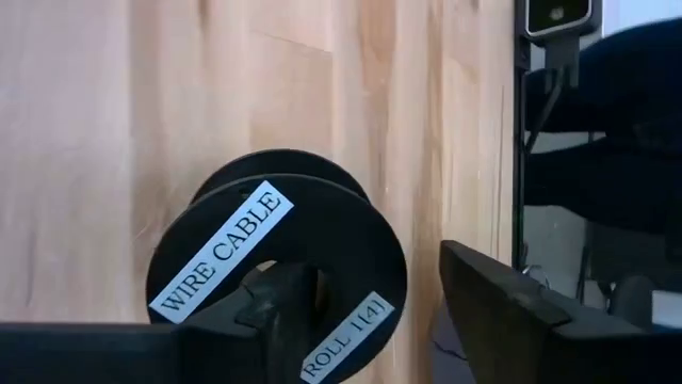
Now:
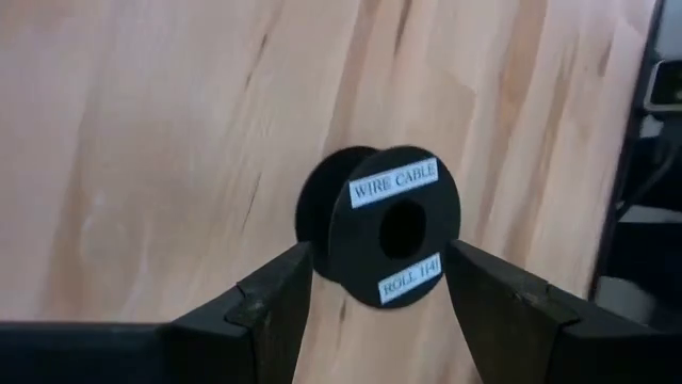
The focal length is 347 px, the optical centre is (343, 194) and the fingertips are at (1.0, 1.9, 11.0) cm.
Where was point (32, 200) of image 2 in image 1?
out of view
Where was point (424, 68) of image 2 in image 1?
[253, 39]
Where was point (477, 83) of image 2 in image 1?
[331, 46]
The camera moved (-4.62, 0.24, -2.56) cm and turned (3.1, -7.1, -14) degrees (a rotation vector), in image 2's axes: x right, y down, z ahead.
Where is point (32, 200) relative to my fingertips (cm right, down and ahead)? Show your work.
In image 1: out of view, so can't triangulate
Depth ≈ 10.9 cm
Right of the camera = (x − centre x) × depth / focal length = (32 − 343) × 10.9 / 347 = -9.8 cm
Down from the camera = (y − centre y) × depth / focal length = (200 − 194) × 10.9 / 347 = 0.2 cm
Offset = (right, down, depth) − fingertips = (-9.8, 0.2, 10.9) − (1.0, 1.9, 11.0) = (-10.8, -1.7, -0.1) cm
Between the fingers? no
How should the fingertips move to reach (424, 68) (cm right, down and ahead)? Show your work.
In image 1: (253, 39)
Lens distortion: small
Corrected for the turn = (253, 39) rotated by (-3.1, 7.1, 14) degrees = (335, 52)
Disparity in x = 335 − 424 = -89 px
Pixels from centre = 335 − 343 = -8 px
Depth = (focal length × move right − pixels from centre × move ahead) / disparity = (347 × (-4.62) − (-8) × (-2.56)) / (-89) = (-1603.14 − 20.48) / (-89) = -1623.62 / (-89) = 18.2 cm
Right of the camera = (x − centre x) × depth / focal length = (424 − 343) × 18.2 / 347 = 4.2 cm
Down from the camera = (y − centre y) × depth / focal length = (68 − 194) × 18.2 / 347 = -6.6 cm
Offset = (right, down, depth) − fingertips = (4.2, -6.6, 18.2) − (1.0, 1.9, 11.0) = (3.2, -8.5, 7.2) cm
Between the fingers? no
